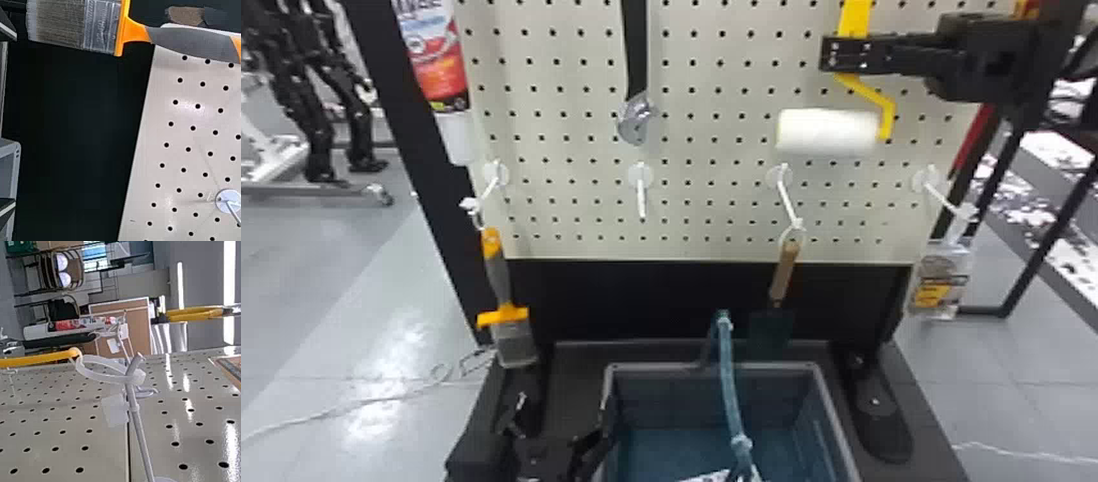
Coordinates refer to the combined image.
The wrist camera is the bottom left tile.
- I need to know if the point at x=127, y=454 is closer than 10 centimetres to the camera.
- No
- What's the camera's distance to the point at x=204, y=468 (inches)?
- 7.1 inches
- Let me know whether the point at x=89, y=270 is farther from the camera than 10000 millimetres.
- No
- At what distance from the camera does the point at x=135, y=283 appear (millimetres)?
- 5550 millimetres
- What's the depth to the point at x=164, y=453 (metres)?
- 0.200 metres
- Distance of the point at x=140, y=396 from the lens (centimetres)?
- 31.0 centimetres
